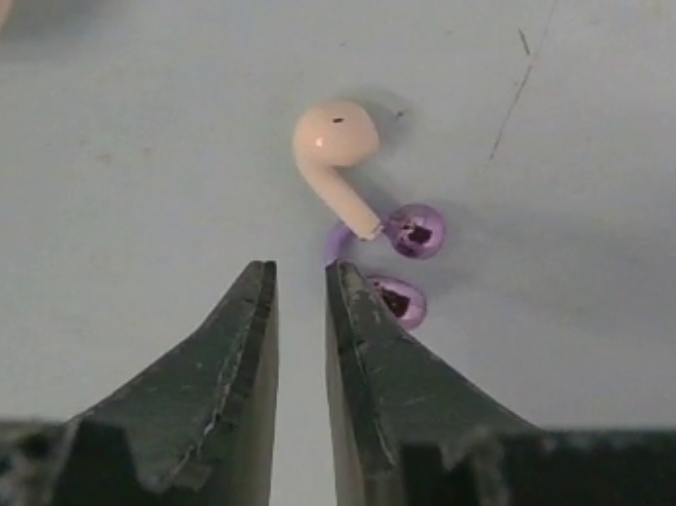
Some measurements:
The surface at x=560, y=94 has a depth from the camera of 20 centimetres.
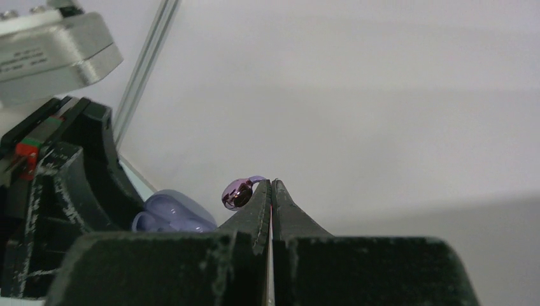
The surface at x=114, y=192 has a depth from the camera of 19 centimetres.
